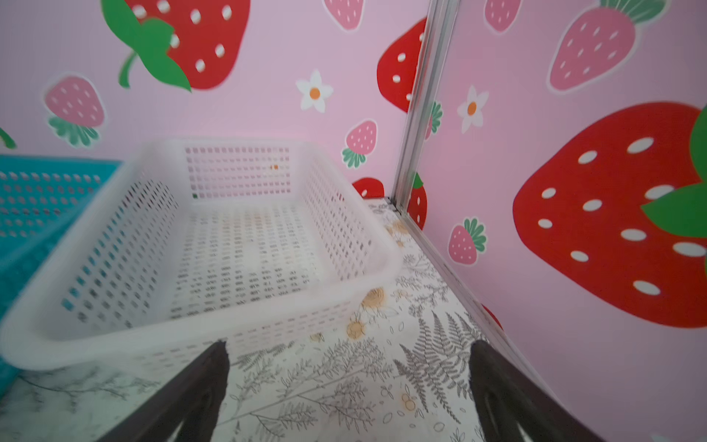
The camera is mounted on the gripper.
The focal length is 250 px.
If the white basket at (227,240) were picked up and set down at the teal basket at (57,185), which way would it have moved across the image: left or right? left
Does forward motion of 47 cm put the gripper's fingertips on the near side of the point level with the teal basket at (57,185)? no
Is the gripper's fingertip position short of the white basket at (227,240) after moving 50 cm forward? no
